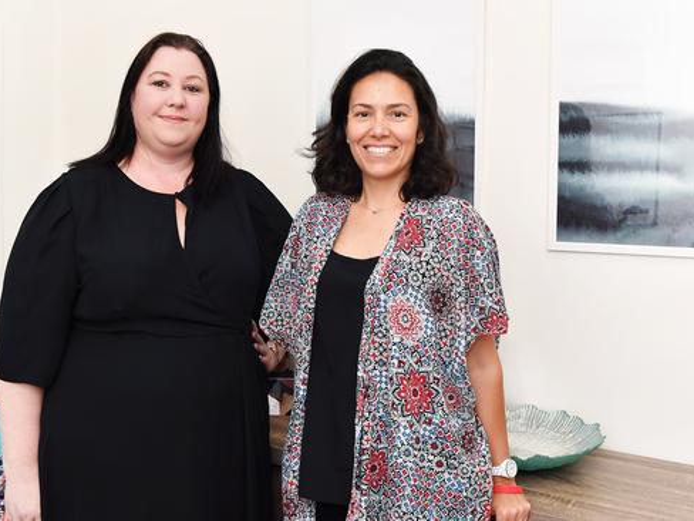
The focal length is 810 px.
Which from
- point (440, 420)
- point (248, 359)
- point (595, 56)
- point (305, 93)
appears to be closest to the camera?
point (440, 420)

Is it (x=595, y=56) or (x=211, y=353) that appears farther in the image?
(x=595, y=56)

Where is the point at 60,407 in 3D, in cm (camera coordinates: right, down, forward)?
(-58, 30, 163)

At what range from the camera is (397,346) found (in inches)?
56.6

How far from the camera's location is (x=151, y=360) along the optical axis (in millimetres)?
1627

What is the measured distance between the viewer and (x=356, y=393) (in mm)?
1474

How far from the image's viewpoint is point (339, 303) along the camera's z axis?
4.94ft

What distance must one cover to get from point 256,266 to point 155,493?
51cm

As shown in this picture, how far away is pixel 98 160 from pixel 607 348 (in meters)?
1.34

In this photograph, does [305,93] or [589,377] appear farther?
[305,93]

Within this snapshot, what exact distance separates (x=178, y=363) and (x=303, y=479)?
35cm

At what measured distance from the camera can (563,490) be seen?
1.82m

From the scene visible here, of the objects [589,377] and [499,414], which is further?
[589,377]

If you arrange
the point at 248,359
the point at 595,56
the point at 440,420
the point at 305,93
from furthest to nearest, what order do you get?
the point at 305,93 > the point at 595,56 > the point at 248,359 > the point at 440,420

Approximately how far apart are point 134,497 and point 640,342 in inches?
50.3

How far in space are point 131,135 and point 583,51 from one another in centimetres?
116

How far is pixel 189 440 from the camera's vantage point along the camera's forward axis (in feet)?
5.39

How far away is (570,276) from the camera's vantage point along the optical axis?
214 cm

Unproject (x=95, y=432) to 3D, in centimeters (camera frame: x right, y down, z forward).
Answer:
(-50, 34, 162)

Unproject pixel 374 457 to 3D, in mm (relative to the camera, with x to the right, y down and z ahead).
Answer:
(50, 355, 1458)

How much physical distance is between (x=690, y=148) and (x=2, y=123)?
2.11m

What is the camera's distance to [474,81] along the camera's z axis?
7.41ft

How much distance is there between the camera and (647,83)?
200 centimetres
